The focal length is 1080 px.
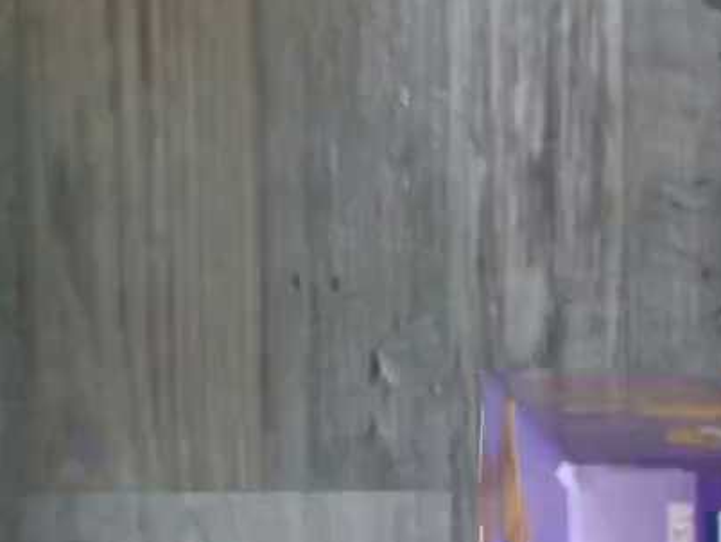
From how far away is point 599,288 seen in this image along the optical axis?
1.485 ft

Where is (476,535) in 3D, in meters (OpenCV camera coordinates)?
(0.049, 0.112, 0.452)

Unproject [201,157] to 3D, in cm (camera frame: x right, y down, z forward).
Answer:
(-6.8, -4.8, 47.4)

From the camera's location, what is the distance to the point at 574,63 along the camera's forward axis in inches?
18.03

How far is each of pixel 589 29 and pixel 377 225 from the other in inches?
4.79

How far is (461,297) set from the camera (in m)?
0.458

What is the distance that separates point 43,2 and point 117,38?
0.035 meters

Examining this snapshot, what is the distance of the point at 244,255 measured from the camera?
1.542 ft

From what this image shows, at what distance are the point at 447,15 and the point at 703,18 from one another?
0.108m

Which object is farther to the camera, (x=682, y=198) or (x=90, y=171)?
(x=90, y=171)

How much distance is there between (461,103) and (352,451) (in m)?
0.156

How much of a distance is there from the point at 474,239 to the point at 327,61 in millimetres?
98

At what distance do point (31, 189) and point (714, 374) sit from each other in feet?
0.993

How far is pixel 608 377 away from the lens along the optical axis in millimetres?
443

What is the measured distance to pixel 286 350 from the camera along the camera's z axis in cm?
46.6

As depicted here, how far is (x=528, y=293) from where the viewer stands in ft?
1.494

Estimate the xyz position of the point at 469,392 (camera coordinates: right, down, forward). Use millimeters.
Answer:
(46, 51, 456)

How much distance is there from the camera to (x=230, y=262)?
18.53 inches

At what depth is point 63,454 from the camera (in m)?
0.475
